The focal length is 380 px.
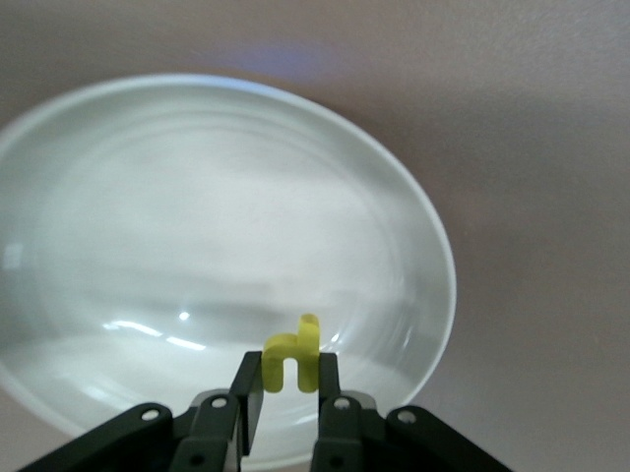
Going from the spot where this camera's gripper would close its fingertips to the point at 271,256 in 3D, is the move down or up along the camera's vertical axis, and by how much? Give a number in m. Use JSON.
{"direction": "up", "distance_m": 0.051}

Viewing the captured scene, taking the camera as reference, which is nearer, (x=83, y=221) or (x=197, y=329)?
(x=83, y=221)

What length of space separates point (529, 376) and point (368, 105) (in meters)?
0.183

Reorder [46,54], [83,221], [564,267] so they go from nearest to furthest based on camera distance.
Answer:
[46,54] → [83,221] → [564,267]

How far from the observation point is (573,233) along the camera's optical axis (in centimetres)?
17.6

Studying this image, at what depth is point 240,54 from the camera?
0.134 metres

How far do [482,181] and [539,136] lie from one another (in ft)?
0.091

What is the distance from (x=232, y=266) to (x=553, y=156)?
0.477 feet

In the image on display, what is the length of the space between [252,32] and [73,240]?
0.364 feet

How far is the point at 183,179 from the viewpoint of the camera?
0.151 meters

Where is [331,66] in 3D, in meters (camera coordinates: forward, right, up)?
(0.137, 0.005, 0.062)

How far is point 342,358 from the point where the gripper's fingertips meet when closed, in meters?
0.040

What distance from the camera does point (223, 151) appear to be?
14.6 cm

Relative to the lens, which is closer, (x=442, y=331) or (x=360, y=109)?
(x=360, y=109)

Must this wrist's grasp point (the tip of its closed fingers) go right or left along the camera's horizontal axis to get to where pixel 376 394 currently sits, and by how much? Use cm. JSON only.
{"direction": "right", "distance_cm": 4.1}

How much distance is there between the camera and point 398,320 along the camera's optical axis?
0.600 feet

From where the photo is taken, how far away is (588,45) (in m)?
0.138

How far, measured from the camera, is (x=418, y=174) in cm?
15.9

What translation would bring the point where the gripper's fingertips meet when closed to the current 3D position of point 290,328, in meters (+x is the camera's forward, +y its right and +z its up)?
(0.026, -0.002, 0.014)

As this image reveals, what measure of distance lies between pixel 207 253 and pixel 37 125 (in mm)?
76

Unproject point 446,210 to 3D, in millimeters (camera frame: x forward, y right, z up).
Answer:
(167, 57, 12)

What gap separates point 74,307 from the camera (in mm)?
173

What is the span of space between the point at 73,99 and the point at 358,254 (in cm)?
11.9

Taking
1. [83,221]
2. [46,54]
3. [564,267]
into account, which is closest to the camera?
[46,54]

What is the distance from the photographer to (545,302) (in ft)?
0.638

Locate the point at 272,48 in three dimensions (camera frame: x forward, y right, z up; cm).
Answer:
(13.4, -1.6, 6.7)

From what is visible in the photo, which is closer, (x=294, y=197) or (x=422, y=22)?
(x=422, y=22)
